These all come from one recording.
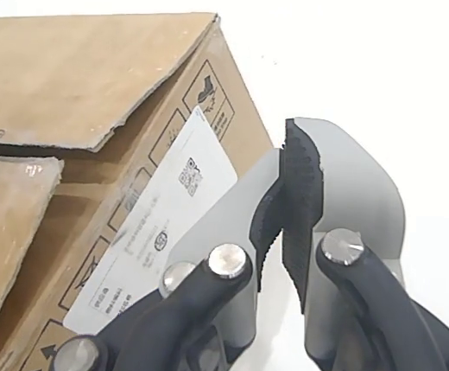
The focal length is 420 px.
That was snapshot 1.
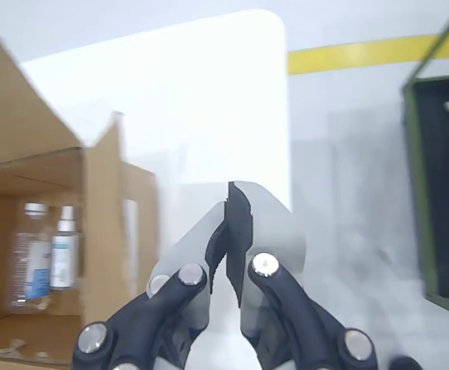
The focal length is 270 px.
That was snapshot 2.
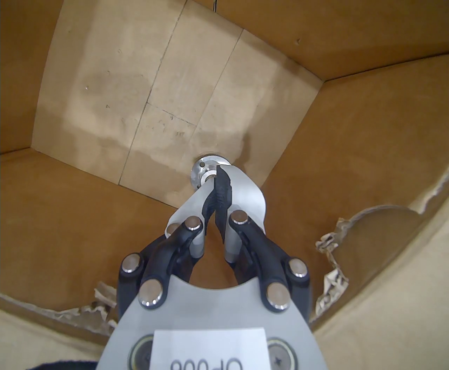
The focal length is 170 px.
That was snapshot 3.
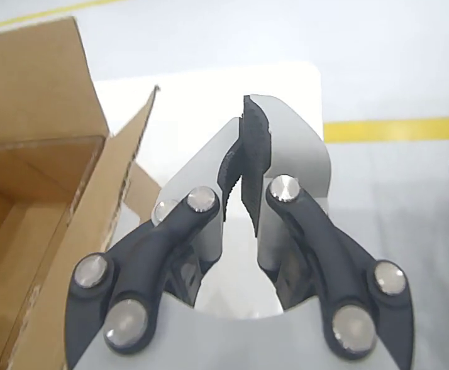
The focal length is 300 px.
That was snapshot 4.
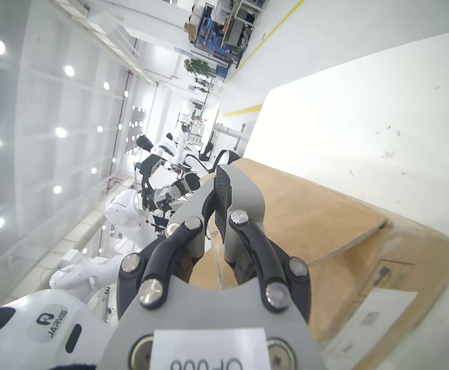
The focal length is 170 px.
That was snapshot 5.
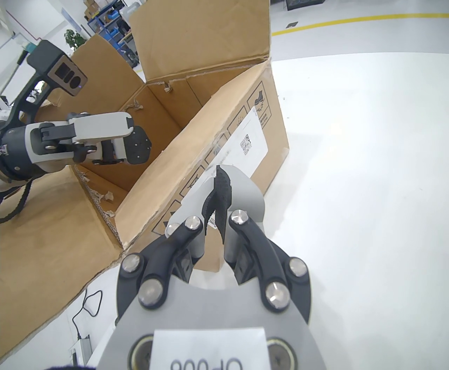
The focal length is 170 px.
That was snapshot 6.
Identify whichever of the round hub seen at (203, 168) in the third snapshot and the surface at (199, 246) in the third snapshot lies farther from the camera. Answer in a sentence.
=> Of the pair the round hub seen at (203, 168) in the third snapshot and the surface at (199, 246) in the third snapshot, the one farther out is the round hub seen at (203, 168) in the third snapshot.
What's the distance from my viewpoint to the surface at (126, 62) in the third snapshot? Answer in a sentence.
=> The depth of the surface at (126, 62) in the third snapshot is 17.0 cm.
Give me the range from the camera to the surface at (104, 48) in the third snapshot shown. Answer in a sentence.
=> The depth of the surface at (104, 48) in the third snapshot shown is 16.3 cm.
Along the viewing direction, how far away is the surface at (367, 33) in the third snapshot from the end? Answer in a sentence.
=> The distance between the camera and the surface at (367, 33) in the third snapshot from the end comes out to 129.4 cm.
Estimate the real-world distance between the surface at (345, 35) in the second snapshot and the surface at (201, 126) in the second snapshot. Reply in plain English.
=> Straight-line distance, the surface at (345, 35) in the second snapshot to the surface at (201, 126) in the second snapshot: 91.0 cm.
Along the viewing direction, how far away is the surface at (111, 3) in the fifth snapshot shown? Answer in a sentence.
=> The estimated depth of the surface at (111, 3) in the fifth snapshot shown from the camera is 398.6 cm.
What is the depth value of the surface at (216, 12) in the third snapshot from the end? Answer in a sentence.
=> The surface at (216, 12) in the third snapshot from the end appears at a camera distance of 172.8 cm.
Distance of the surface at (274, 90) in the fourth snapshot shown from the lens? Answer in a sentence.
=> The camera is separated from the surface at (274, 90) in the fourth snapshot shown by 49.0 cm.
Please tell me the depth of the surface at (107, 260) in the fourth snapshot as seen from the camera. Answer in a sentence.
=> Along the camera's viewing axis, the surface at (107, 260) in the fourth snapshot is 8.0 cm out.
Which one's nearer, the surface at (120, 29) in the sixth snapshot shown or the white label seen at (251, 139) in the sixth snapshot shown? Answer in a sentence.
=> Between the surface at (120, 29) in the sixth snapshot shown and the white label seen at (251, 139) in the sixth snapshot shown, the one more in the foreground is the white label seen at (251, 139) in the sixth snapshot shown.
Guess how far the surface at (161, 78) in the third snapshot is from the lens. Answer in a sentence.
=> Along the camera's viewing axis, the surface at (161, 78) in the third snapshot is 17.9 cm out.
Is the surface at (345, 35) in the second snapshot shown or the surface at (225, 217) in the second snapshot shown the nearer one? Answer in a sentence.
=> The surface at (345, 35) in the second snapshot shown and the surface at (225, 217) in the second snapshot shown differ in depth, and the closer of them is the surface at (225, 217) in the second snapshot shown.
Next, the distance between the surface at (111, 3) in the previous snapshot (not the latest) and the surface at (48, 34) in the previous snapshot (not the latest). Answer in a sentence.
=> The vector from the surface at (111, 3) in the previous snapshot (not the latest) to the surface at (48, 34) in the previous snapshot (not the latest) has a length of 205.5 cm.
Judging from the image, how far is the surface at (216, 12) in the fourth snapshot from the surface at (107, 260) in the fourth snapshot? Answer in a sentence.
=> From the surface at (216, 12) in the fourth snapshot to the surface at (107, 260) in the fourth snapshot it is 197.5 cm.
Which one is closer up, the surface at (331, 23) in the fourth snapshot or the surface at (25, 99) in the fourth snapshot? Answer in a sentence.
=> The surface at (331, 23) in the fourth snapshot and the surface at (25, 99) in the fourth snapshot differ in depth, and the closer of them is the surface at (25, 99) in the fourth snapshot.
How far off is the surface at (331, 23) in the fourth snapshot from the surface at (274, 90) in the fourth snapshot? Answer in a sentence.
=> Measured in 3D, the distance from the surface at (274, 90) in the fourth snapshot to the surface at (331, 23) in the fourth snapshot is 120.7 cm.
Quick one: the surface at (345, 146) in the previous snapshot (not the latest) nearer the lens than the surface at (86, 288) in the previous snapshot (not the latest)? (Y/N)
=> Y
